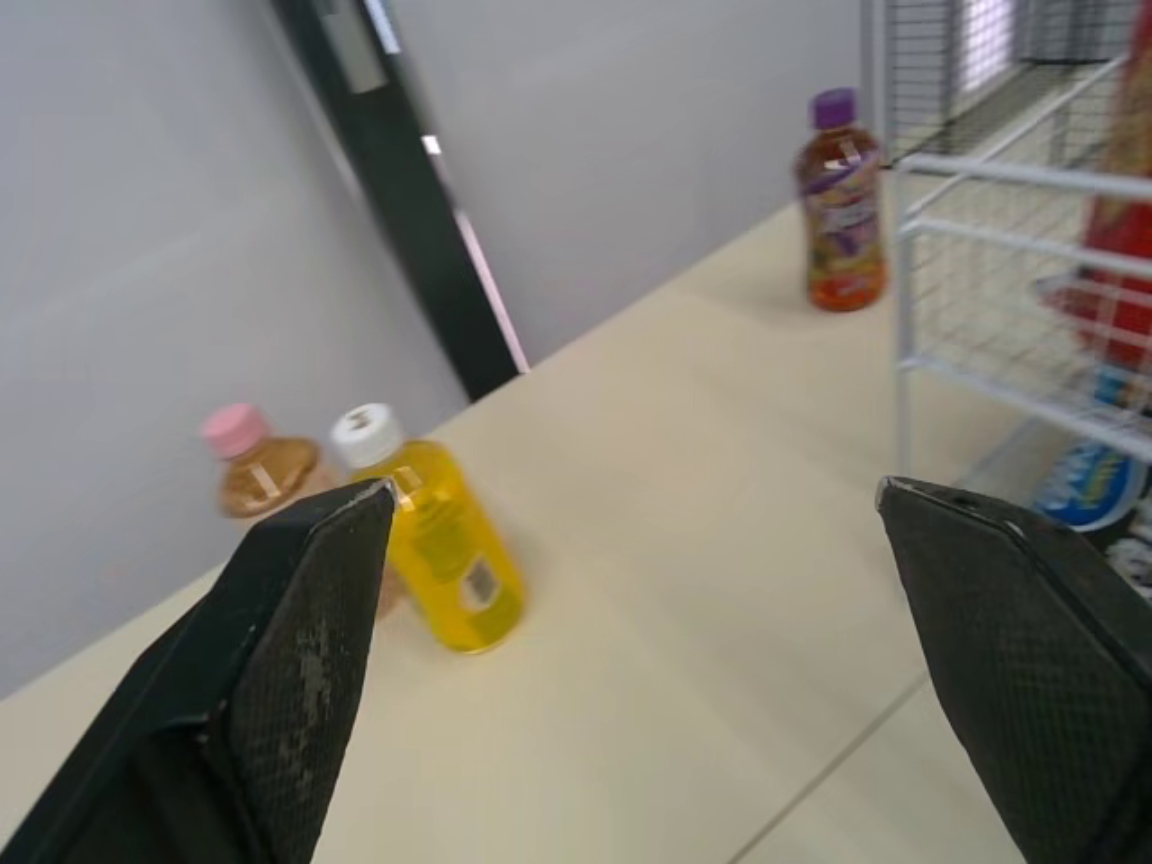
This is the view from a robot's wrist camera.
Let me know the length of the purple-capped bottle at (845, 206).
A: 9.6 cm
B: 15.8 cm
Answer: B: 15.8 cm
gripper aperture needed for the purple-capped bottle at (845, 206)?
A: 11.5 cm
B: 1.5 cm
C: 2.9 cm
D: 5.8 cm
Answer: D: 5.8 cm
